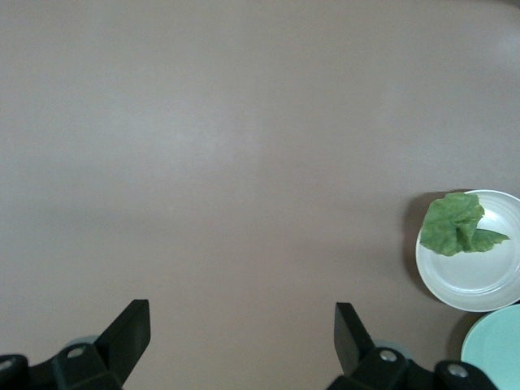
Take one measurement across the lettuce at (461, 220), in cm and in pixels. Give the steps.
Actual size: about 10.1 cm
Edges: (458, 192), (466, 252)
Size in pixels = sqrt((466 - 458)^2 + (252 - 192)^2) = 61 px
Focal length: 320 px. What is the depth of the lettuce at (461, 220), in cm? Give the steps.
Distance from the camera = focal length * actual size / size in pixels = 320 * 10.1 / 61 = 53.0 cm
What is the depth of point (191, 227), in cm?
55.7
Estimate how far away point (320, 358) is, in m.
0.557
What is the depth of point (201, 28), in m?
0.525
